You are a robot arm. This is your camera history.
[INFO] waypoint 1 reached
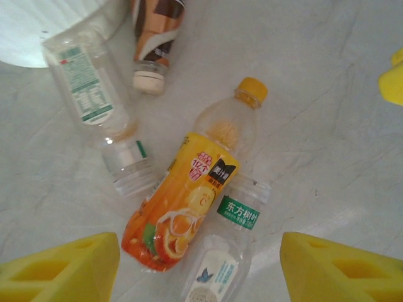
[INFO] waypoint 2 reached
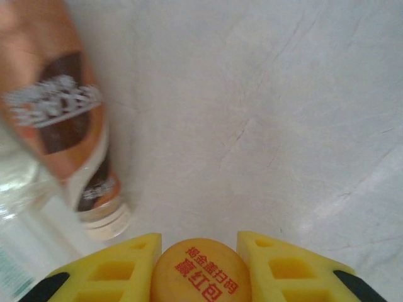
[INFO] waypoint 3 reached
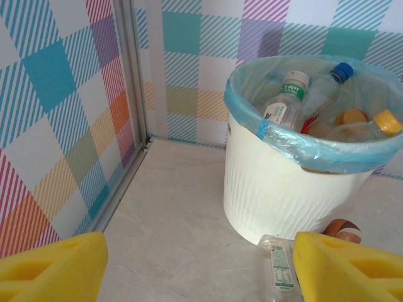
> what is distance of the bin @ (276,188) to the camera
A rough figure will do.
approximately 360 mm
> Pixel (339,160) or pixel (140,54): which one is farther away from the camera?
pixel (140,54)
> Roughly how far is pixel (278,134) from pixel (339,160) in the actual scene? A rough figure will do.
approximately 77 mm
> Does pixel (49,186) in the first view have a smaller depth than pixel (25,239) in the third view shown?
yep
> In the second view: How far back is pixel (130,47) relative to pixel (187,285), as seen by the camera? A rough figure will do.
approximately 97 mm
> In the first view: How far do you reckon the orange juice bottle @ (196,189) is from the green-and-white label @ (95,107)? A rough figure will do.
approximately 117 mm
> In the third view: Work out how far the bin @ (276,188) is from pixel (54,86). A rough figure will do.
approximately 379 mm
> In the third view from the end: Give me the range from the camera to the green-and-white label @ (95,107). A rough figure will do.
approximately 222 mm
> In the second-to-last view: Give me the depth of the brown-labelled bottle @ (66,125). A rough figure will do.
approximately 136 mm
